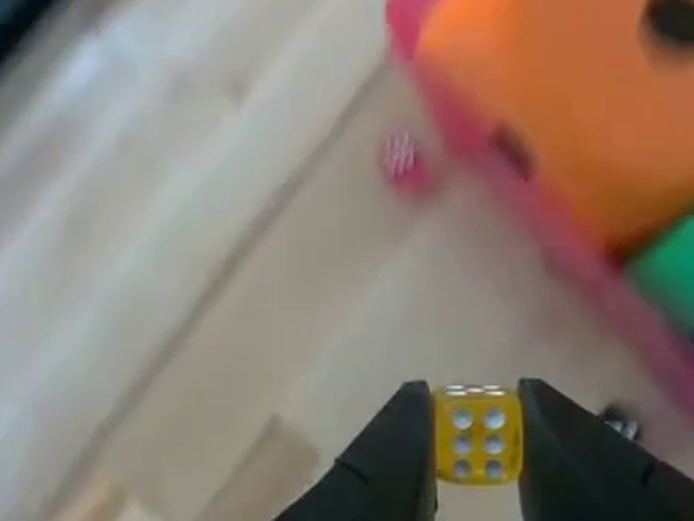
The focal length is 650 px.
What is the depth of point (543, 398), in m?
0.097
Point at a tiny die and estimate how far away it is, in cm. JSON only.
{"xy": [476, 434], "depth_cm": 9.8}
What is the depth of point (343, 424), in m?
0.221
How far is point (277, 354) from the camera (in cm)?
22.9
